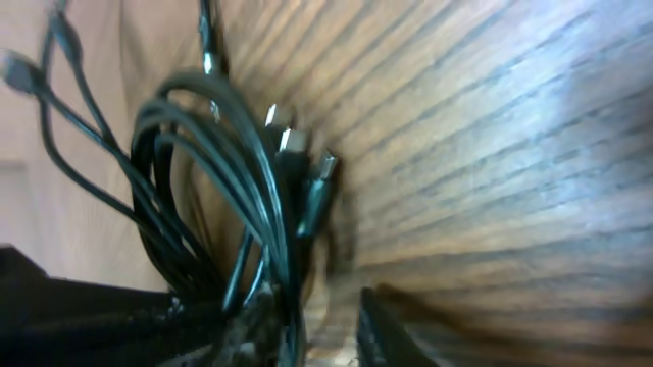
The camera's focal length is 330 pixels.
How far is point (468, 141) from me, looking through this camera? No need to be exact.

Somewhere near 8 centimetres.

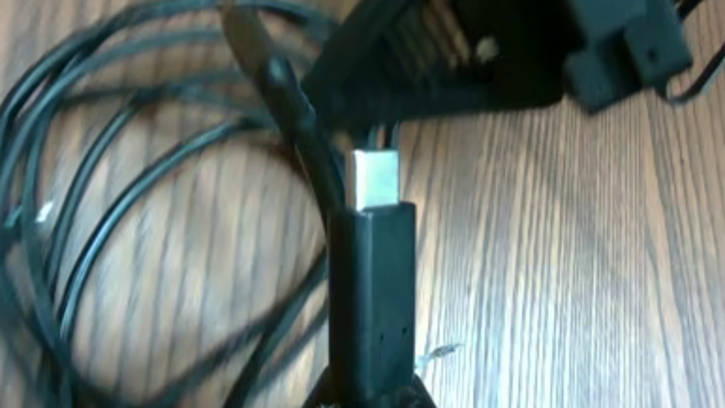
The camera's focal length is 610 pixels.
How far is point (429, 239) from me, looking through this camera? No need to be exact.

Somewhere near 24 centimetres.

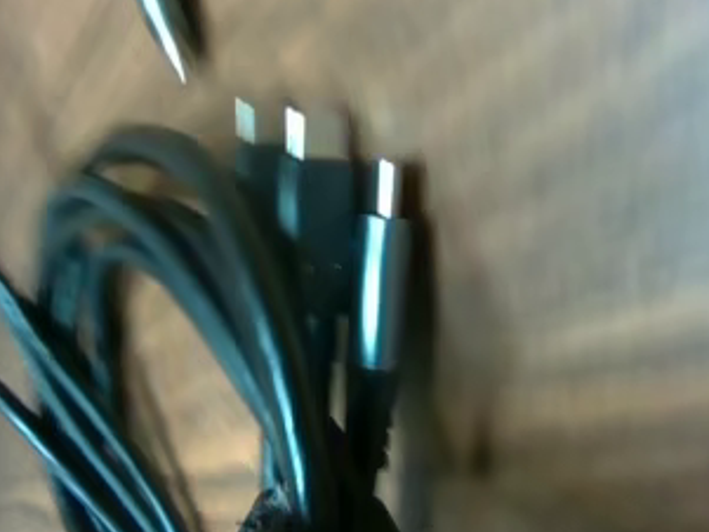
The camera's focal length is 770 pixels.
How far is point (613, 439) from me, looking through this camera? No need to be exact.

Somewhere near 9 centimetres.

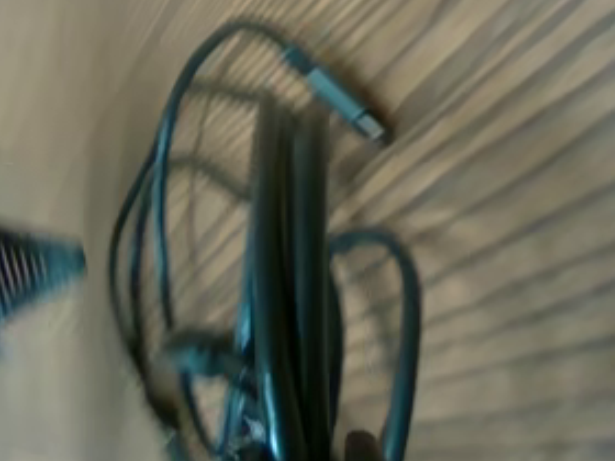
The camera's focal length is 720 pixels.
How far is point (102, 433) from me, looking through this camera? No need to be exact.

Somewhere near 45 centimetres.

